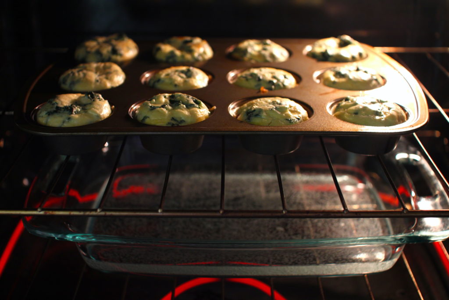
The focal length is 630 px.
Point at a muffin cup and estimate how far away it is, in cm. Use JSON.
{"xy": [74, 144], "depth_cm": 57.1}
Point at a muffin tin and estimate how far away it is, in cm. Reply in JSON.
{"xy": [231, 95], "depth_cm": 61.4}
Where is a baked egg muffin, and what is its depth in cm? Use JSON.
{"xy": [73, 110], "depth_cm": 56.5}
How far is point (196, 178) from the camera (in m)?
0.688
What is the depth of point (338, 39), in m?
0.720
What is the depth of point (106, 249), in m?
0.548
